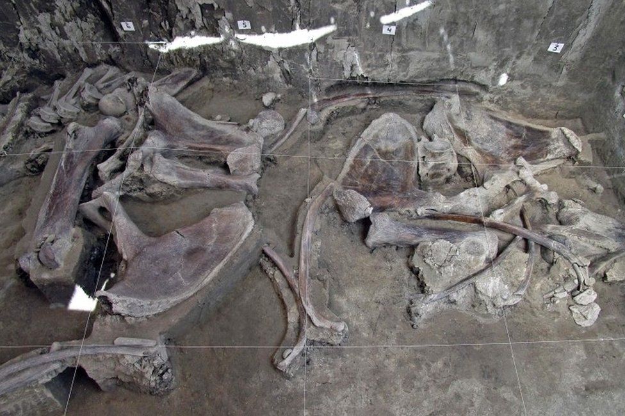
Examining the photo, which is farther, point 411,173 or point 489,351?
point 411,173

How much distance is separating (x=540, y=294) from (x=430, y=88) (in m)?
2.35

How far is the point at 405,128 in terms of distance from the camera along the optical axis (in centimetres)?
428

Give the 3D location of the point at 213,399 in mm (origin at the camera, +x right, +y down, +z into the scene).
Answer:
(-708, 1372, 3186)

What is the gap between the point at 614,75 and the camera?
4.52 m

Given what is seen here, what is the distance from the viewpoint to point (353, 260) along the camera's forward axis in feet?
12.6

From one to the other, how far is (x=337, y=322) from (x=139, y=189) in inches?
83.2

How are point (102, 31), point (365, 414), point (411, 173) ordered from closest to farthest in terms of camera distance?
point (365, 414)
point (411, 173)
point (102, 31)

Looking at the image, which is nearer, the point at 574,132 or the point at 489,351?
the point at 489,351

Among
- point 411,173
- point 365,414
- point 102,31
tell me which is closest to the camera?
point 365,414

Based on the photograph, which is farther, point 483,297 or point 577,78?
point 577,78

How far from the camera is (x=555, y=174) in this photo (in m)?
4.49

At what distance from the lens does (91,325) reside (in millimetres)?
3418

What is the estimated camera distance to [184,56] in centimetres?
506

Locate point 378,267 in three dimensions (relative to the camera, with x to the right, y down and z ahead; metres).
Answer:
(0.56, 0.51, 3.82)

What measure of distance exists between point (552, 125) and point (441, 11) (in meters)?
1.78

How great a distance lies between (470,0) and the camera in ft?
14.0

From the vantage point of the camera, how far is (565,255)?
3648 millimetres

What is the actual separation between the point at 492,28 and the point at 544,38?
543 millimetres

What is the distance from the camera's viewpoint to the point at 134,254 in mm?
3465

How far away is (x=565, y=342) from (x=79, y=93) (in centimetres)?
532

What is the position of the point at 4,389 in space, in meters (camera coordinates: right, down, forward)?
(-2.01, 1.18, 2.90)

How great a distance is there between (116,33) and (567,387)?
554 cm
